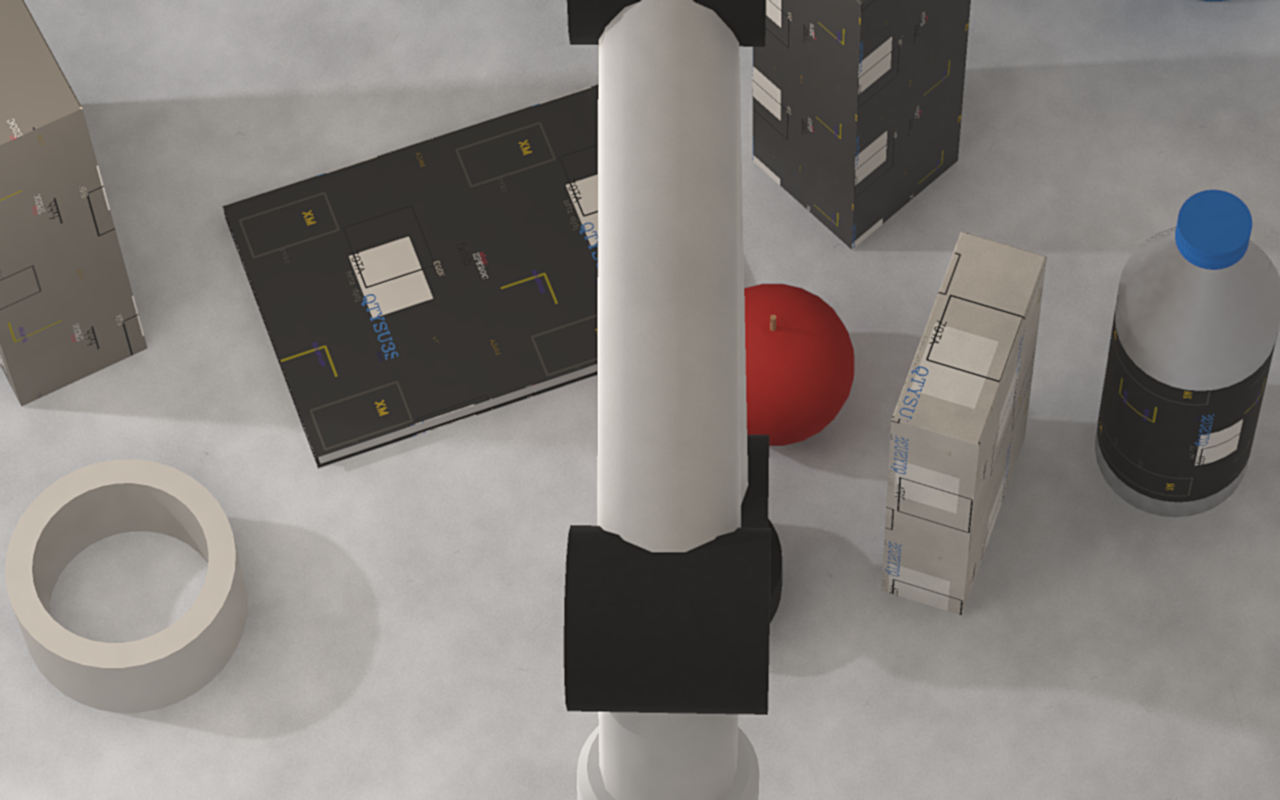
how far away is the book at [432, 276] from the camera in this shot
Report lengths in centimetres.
192
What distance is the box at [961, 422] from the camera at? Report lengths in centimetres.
171
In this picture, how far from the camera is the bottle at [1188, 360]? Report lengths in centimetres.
174
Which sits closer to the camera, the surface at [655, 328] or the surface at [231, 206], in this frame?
surface at [655, 328]
